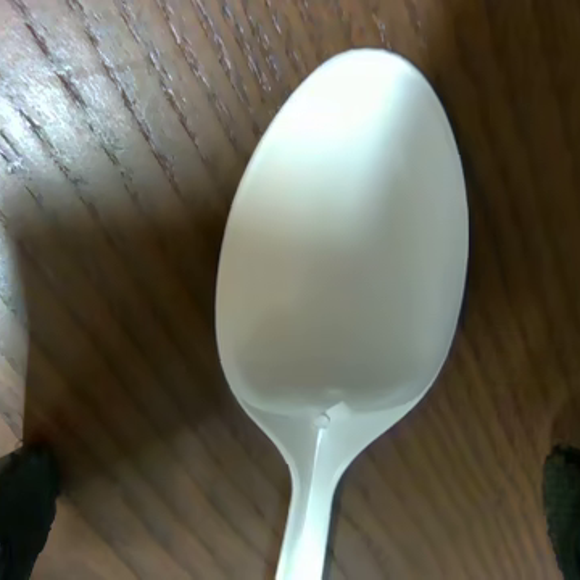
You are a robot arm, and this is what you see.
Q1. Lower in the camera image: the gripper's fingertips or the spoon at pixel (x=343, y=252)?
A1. The gripper's fingertips.

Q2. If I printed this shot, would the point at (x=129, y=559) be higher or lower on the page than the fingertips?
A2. Lower.

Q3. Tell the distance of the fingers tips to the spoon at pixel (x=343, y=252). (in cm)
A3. ~4.5 centimetres.

